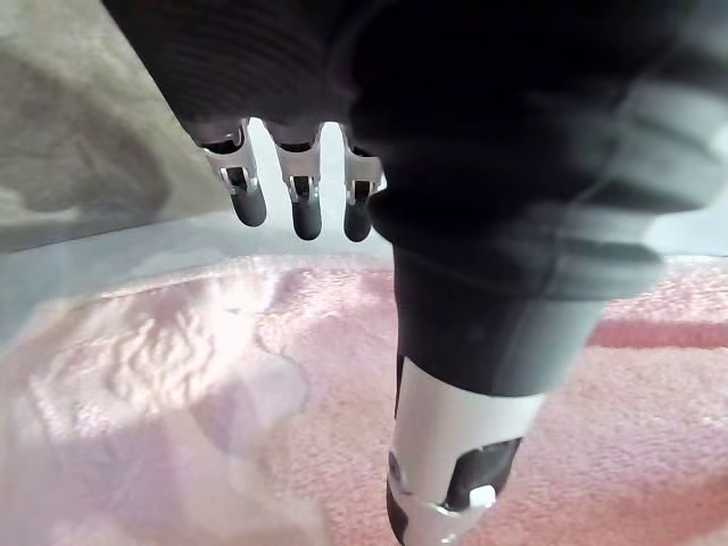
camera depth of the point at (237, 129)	12.2 centimetres
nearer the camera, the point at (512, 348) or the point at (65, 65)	The point at (512, 348)
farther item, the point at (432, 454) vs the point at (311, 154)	The point at (311, 154)
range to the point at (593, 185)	4.7 centimetres
